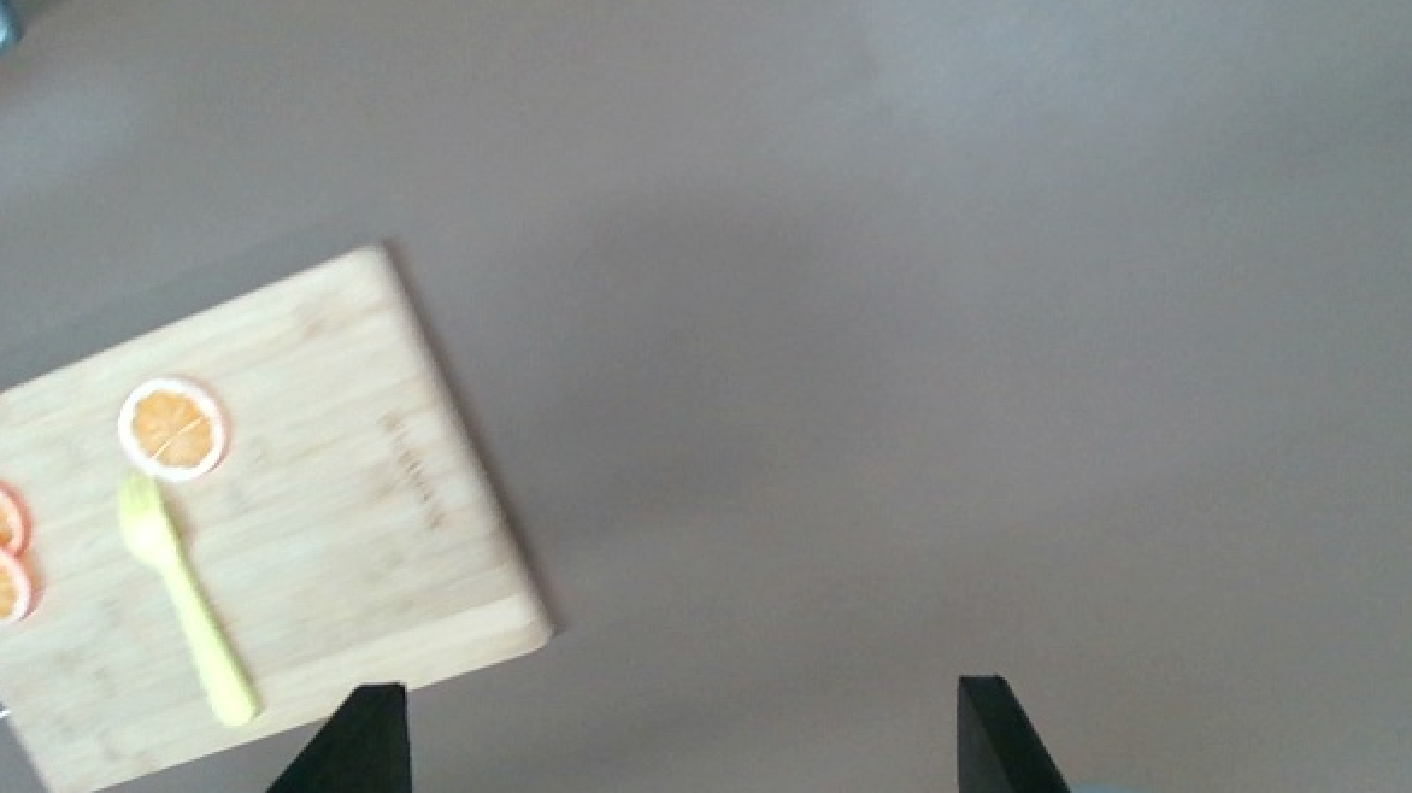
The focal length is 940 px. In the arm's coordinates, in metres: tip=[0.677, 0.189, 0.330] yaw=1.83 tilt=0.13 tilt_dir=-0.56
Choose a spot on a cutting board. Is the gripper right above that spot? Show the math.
Cutting board: at (256, 521)
Spot straight below the gripper: (779, 338)
Error right in the picture ≈ -0.286 m
Error up in the picture ≈ -0.100 m
Picture right, in the arm's axes = (cos(yaw), sin(yaw)) = (cos(1.83), sin(1.83)) = (-0.256, 0.967)
Picture up, in the arm's axes = (-sin(yaw), cos(yaw)) = (-0.967, -0.256)
Move = error right × picture right + error up × picture up = -0.286 × (-0.256, 0.967) + (-0.100) × (-0.967, -0.256) = (0.170, -0.251) m
New position = tip + move = (0.677, 0.189) + (0.170, -0.251) = (0.847, -0.062) m
Length of the move = √(0.170² + (-0.251)²) = 0.303 m
Lined up (within 0.02 m)? 0.303 ≥ 0.02, so no
